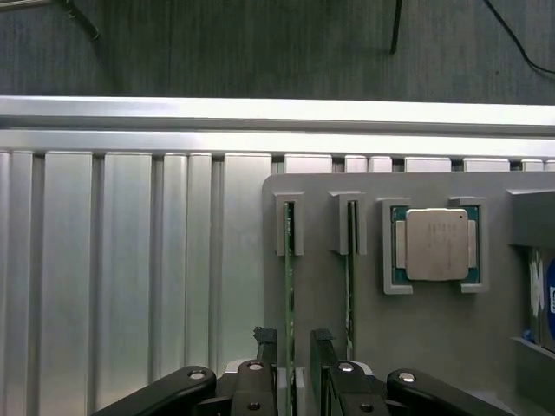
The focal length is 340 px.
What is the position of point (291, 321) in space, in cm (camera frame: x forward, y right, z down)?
(20.4, 0.9, 6.5)

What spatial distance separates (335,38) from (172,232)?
1070 millimetres

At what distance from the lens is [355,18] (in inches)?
43.14

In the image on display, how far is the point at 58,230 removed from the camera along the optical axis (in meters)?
0.222

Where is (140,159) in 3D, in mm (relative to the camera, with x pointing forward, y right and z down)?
(223, -90, -35)

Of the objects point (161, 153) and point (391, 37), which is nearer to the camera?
point (161, 153)

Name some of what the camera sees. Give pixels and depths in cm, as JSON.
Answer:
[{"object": "outer ram", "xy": [293, 288], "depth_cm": 21.3}, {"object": "grey holder", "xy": [329, 286], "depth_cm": 21.5}, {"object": "processor chip", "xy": [434, 244], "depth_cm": 20.4}]

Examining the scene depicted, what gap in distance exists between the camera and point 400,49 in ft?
3.595

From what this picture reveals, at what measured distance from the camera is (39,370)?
0.726 ft

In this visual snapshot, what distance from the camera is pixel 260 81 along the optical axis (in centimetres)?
107.8

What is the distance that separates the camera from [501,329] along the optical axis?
0.217 metres

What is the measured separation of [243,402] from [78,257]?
0.599 feet

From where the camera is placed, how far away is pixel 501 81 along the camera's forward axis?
110.6 cm

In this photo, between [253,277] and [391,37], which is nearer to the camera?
[253,277]

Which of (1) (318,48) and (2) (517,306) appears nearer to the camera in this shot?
(2) (517,306)

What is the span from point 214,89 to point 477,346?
1.030 meters

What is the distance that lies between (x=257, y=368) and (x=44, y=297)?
18.5 cm

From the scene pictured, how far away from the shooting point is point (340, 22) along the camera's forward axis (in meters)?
1.093
